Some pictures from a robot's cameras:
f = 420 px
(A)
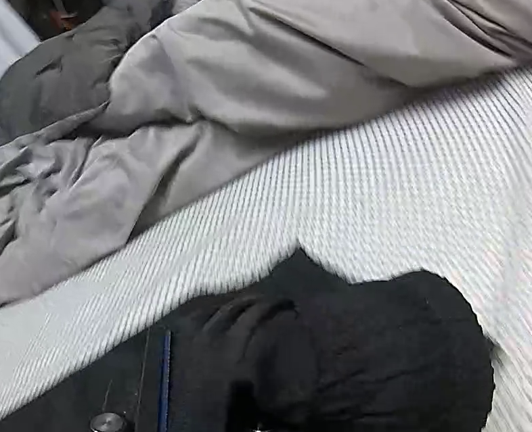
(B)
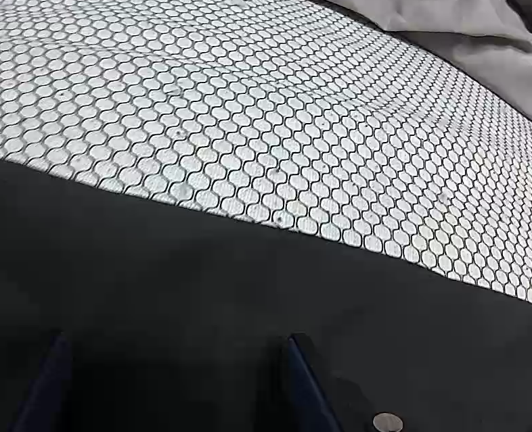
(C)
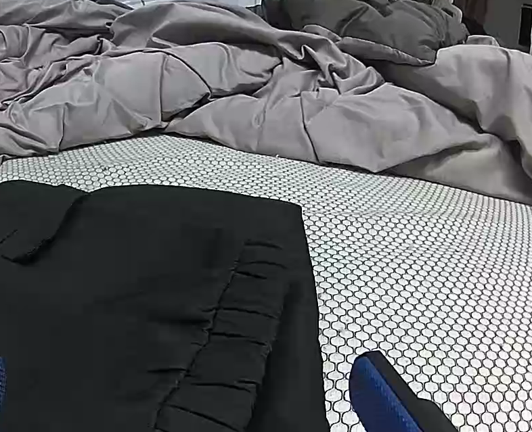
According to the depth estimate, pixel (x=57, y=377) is 14.2 cm from the camera.
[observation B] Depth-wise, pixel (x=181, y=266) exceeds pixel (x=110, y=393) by 3.0 cm.
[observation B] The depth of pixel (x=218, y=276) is 12.4 cm.
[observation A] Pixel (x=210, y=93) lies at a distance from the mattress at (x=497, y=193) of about 32.6 cm.
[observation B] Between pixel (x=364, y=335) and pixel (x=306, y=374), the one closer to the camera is pixel (x=306, y=374).
